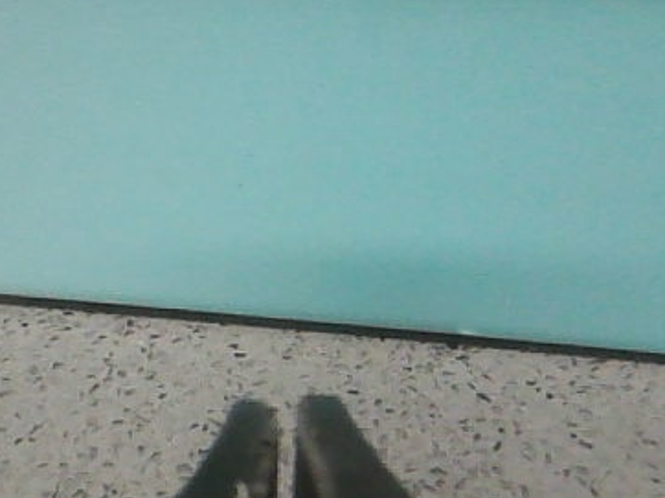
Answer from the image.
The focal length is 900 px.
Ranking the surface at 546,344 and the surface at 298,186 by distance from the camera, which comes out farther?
The surface at 546,344
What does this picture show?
Two dark, blurry gripper fingers are in front of a pale speckled surface, with a plain light turquoise surface beyond it and a thin dark line between the two.
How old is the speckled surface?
I can't tell its age from the photo.
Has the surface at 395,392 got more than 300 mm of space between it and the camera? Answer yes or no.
No
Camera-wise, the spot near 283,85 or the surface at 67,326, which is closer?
The spot near 283,85
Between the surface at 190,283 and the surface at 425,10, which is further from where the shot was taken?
The surface at 190,283
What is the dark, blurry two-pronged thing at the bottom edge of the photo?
The gripper's fingers
